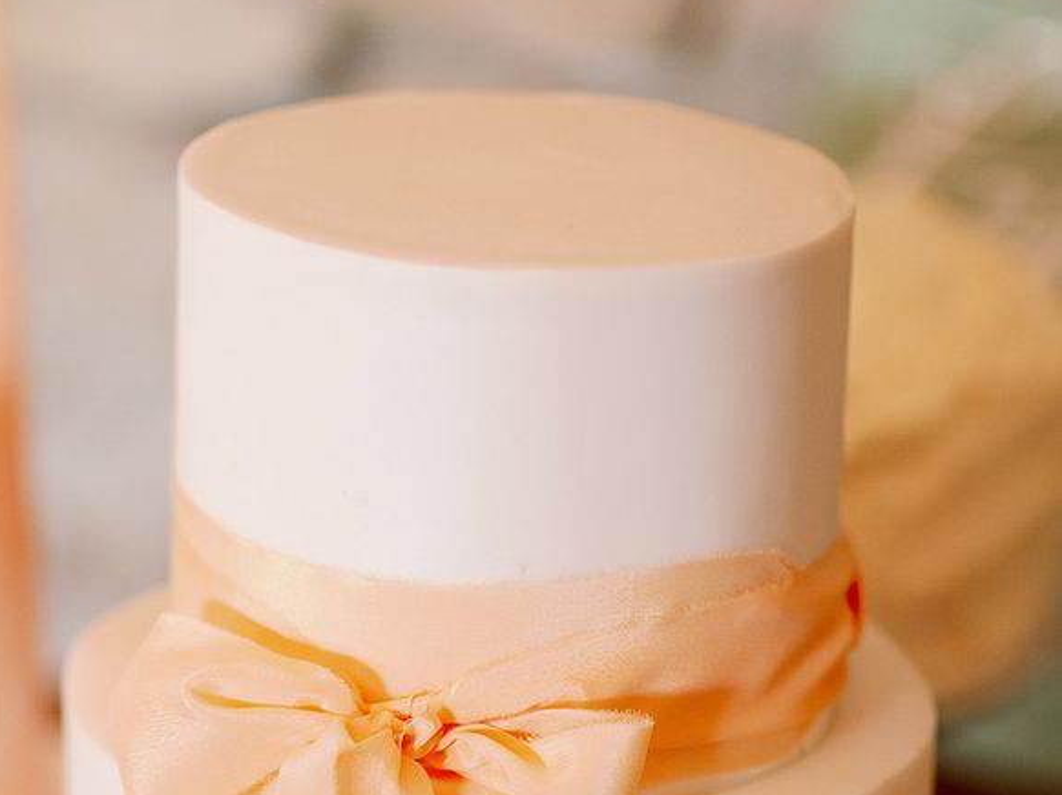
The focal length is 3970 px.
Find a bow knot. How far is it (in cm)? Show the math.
Location: (444, 735)
Endpoints: (117, 704), (635, 783)
Apparent size = sqrt((635 - 117)**2 + (783 - 704)**2) = 524 px
Actual size ~ 11.5 cm
Distance = focal length * actual size / apparent size = 3970 * 11.5 / 524 = 87.1 cm
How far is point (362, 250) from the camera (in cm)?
84.2
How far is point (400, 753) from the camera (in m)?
0.869
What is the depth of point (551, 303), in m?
0.834
